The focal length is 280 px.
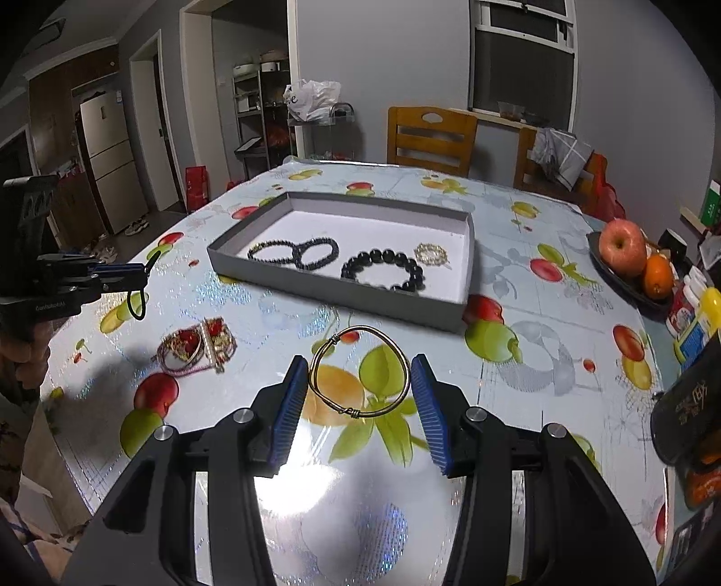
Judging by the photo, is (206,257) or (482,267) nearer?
(482,267)

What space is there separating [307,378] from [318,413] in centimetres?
8.9

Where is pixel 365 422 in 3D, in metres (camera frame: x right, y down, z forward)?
(0.006, 0.089, 0.182)

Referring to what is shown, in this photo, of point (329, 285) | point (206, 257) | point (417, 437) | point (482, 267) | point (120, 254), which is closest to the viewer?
point (417, 437)

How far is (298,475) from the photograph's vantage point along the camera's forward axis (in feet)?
0.50

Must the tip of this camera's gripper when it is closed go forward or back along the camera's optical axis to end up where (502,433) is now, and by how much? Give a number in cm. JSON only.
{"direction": "back", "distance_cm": 6.4}

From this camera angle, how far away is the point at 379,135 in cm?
126.9

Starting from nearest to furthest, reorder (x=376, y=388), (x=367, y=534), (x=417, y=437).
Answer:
1. (x=367, y=534)
2. (x=417, y=437)
3. (x=376, y=388)

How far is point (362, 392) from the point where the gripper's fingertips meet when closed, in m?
0.08

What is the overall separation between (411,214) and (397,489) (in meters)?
0.34

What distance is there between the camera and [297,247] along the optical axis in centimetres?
34.6

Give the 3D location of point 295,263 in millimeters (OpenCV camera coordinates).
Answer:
(-74, -39, 322)

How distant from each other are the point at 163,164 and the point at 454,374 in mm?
3673

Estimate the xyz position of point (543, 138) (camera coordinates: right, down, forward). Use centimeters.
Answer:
(75.5, -63.8, 80.5)

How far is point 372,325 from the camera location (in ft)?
0.83

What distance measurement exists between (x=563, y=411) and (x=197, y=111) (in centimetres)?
269.5

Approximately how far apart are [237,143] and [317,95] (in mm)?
1668

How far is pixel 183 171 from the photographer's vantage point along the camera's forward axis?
2069 millimetres

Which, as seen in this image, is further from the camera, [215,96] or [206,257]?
[215,96]

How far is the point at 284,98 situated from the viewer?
1.08 meters

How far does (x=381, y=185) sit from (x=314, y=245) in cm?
26.2

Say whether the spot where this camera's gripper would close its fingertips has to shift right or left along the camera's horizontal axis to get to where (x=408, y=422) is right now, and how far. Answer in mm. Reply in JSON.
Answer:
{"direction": "right", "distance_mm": 35}

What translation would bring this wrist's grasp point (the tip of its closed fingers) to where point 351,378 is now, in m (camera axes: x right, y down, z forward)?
(-0.006, 0.028, 0.081)

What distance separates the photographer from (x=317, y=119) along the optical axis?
109.2 centimetres

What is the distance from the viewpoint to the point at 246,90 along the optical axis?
6.225 ft

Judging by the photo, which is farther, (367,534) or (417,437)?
(417,437)

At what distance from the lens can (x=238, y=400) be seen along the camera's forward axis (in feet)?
0.64
